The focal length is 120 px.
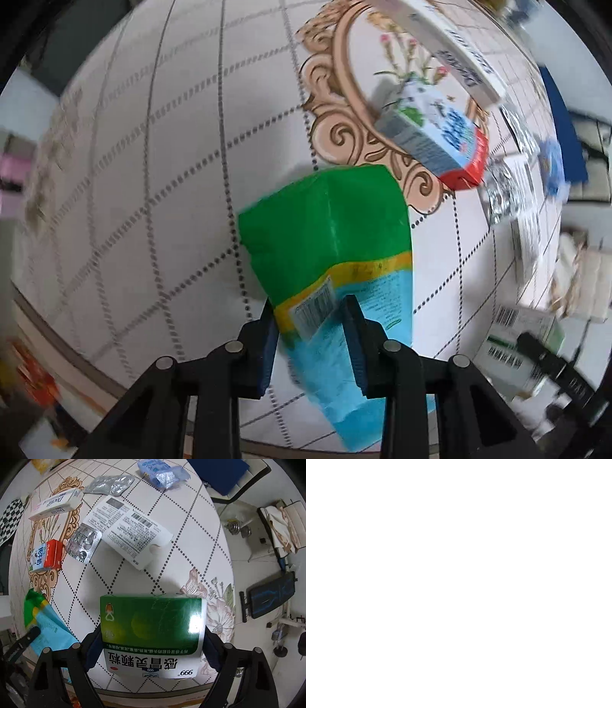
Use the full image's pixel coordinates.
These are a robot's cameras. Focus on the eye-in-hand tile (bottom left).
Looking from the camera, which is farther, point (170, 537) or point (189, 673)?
point (170, 537)

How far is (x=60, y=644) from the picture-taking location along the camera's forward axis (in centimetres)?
16.1

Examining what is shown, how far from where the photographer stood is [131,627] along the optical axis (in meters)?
0.079

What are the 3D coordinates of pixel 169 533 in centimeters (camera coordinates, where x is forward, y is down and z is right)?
(14.9, -7.7, 2.5)

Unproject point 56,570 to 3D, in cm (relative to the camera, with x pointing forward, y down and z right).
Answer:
(16.1, -3.5, -17.4)

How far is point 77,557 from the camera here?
0.509 ft

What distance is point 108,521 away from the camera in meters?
0.151

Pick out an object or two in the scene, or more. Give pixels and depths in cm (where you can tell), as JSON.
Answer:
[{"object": "long white box", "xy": [55, 504]}, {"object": "blue wrapper", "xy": [162, 472]}, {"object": "flattened printed carton", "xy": [129, 529], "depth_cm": 15.0}]

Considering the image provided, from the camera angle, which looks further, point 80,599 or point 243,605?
point 243,605

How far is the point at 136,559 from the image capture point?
0.152 meters

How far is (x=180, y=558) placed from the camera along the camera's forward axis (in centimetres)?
15.8

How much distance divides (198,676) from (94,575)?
0.789 feet

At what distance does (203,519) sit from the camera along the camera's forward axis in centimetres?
15.6

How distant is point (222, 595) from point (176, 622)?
0.121 meters

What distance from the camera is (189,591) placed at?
15.9 centimetres

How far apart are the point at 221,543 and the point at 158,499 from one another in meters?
0.128

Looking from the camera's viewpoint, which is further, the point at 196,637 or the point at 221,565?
the point at 221,565
